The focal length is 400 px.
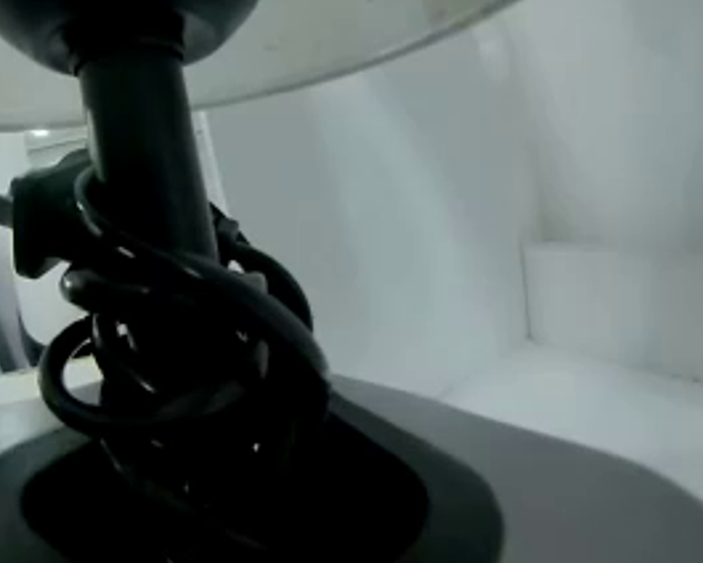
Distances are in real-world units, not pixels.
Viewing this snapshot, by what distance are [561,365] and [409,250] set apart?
15.5cm

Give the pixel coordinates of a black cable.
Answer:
(187, 378)

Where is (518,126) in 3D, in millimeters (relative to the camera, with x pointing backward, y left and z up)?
(-300, -135, 112)

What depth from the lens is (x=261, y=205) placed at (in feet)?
0.667

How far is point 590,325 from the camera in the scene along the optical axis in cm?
29.3

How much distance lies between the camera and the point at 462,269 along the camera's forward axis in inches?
11.25

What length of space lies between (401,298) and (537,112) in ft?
0.584

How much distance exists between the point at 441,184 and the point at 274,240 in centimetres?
12.1

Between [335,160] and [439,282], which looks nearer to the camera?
[335,160]

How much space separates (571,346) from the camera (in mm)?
311

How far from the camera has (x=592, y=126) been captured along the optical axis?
10.25 inches

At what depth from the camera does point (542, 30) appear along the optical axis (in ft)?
0.838

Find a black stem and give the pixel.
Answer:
(141, 144)

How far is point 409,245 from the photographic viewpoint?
0.846 ft

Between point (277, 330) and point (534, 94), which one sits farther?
point (534, 94)

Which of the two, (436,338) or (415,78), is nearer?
(415,78)

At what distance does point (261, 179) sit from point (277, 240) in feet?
0.111

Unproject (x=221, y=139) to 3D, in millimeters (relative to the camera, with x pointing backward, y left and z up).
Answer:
(-185, 64, 70)

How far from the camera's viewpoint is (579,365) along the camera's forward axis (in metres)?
0.303
